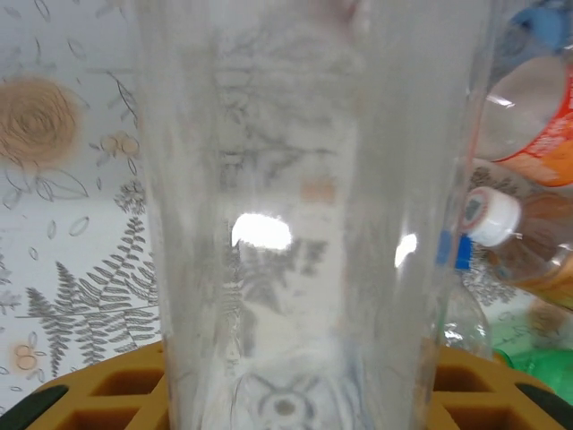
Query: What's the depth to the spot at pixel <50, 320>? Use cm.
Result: approximately 18.4 cm
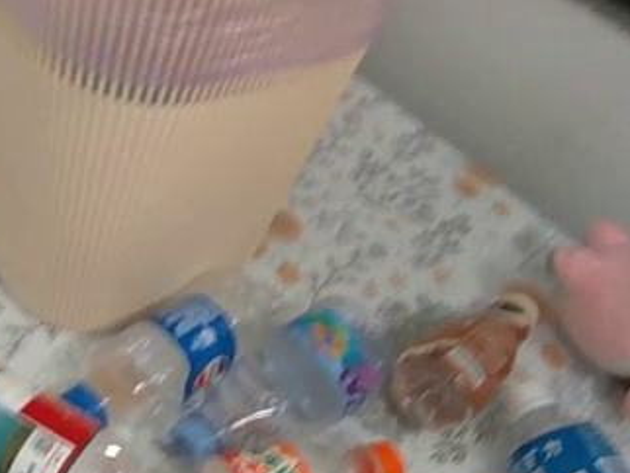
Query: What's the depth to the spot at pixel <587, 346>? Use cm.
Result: approximately 62.9 cm
